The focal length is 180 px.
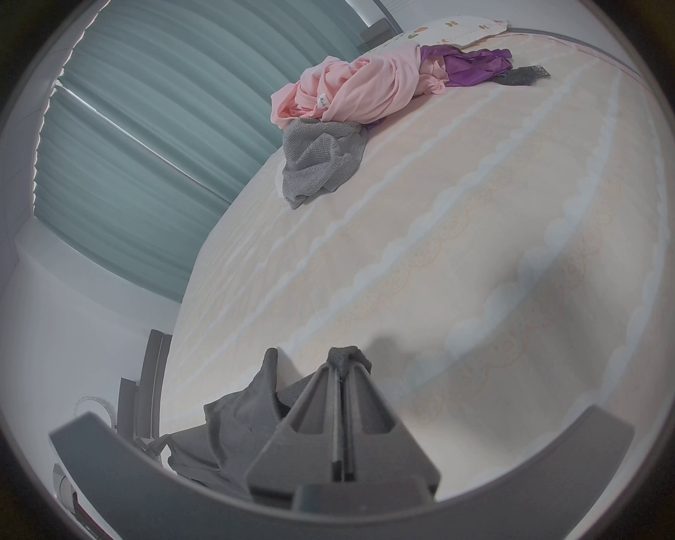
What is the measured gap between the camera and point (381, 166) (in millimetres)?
196

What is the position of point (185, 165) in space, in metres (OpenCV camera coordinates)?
(-1.134, -0.780, 0.987)

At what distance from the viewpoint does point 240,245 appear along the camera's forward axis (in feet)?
1.335

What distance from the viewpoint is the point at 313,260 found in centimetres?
19.3

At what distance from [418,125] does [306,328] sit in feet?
0.915

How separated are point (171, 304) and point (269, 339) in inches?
101.56

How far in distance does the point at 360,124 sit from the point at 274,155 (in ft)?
2.487

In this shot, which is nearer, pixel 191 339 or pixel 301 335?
pixel 301 335

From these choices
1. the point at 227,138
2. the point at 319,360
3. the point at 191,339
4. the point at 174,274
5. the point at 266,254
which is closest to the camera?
the point at 319,360

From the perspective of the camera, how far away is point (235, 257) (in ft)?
1.292

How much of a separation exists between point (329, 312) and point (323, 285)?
0.092 ft

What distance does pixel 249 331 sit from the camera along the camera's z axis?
21.7 centimetres

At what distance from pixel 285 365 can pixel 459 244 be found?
6.73 inches

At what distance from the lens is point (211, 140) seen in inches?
37.20

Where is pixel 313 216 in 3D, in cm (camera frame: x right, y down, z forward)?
(-3.2, -7.1, 23.5)

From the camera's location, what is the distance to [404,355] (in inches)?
3.95

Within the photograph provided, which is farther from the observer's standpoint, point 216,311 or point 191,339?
point 191,339

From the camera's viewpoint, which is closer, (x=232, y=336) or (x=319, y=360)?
(x=319, y=360)

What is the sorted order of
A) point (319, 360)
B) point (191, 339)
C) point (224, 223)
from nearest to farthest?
point (319, 360), point (191, 339), point (224, 223)

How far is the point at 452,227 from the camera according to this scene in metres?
0.114

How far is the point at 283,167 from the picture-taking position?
12.59 inches

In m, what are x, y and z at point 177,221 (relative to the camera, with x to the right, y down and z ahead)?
(-1.417, -0.430, 1.263)

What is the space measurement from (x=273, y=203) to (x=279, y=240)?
6.35 inches
